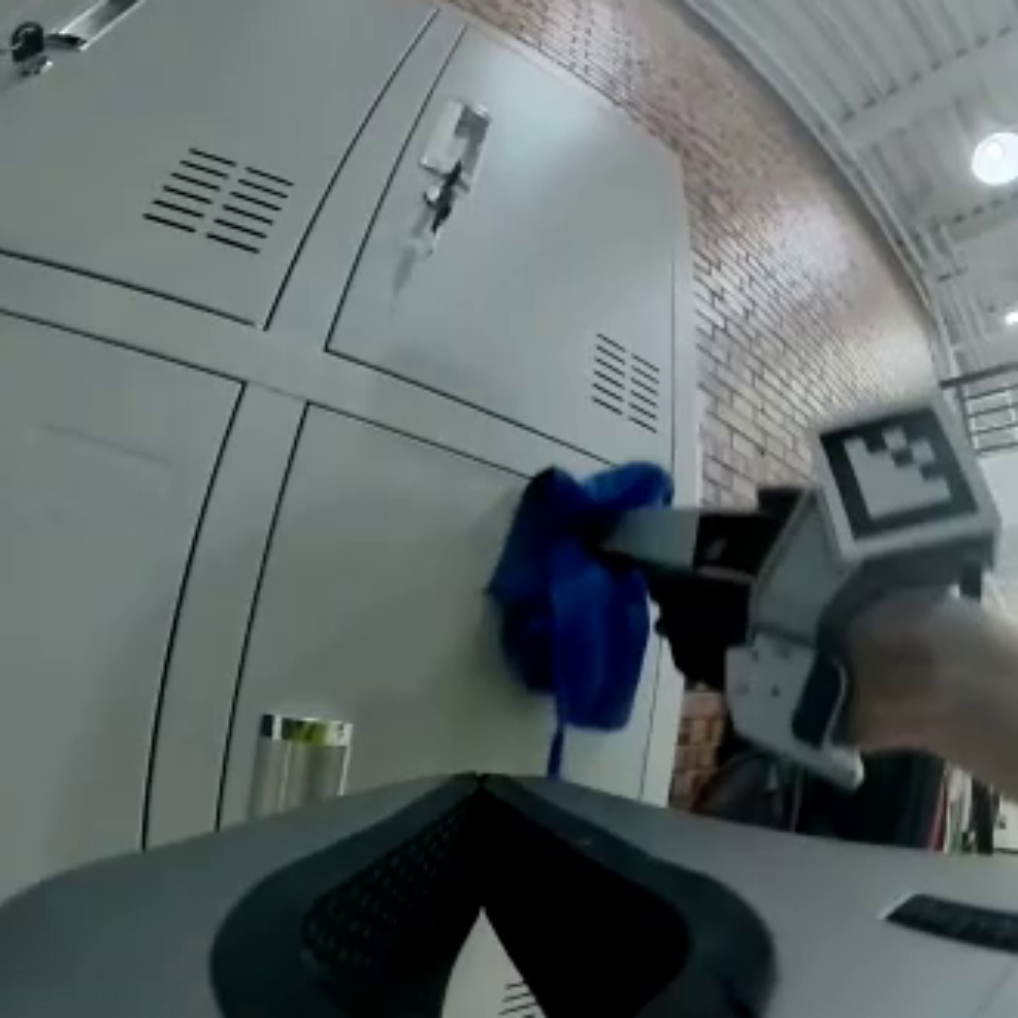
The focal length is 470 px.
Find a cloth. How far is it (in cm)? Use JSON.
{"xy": [580, 598], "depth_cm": 23.1}
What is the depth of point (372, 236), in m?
0.24
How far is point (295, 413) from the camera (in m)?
0.21
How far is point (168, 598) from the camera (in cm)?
17.4
